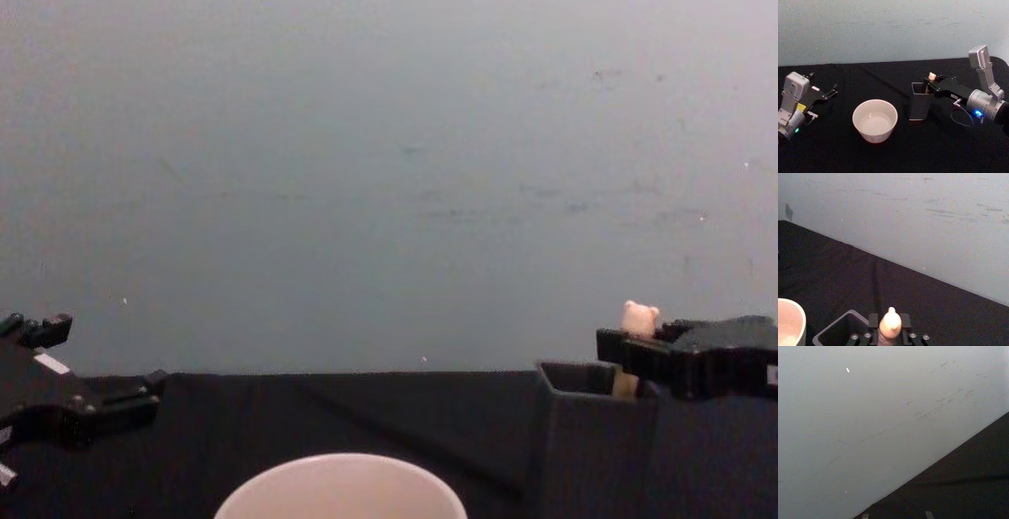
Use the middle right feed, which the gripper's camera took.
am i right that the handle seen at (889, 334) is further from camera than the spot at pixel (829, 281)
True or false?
false
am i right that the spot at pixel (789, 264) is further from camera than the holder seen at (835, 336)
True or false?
true
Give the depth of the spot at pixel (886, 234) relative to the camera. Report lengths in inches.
It's roughly 20 in from the lens.
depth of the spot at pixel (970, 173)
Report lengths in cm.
Roughly 33 cm from the viewpoint.
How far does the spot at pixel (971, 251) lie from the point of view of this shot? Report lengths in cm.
Maybe 39 cm.
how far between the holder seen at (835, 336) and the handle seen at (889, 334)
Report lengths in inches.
Close to 4 in.
